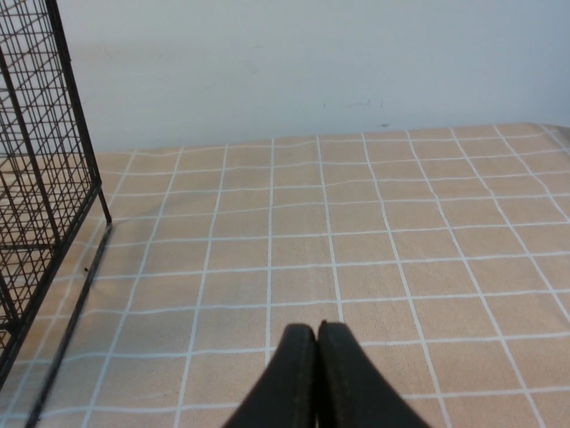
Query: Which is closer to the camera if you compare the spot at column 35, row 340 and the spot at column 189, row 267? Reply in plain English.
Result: The closer one is the spot at column 35, row 340.
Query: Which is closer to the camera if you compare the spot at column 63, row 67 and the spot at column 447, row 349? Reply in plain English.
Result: The closer one is the spot at column 447, row 349.
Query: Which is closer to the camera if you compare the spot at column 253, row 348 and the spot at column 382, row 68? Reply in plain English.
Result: The closer one is the spot at column 253, row 348.
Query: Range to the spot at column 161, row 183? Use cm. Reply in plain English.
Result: Roughly 52.6 centimetres.
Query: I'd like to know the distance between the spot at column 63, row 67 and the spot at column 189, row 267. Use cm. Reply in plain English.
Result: About 16.9 centimetres, straight-line.
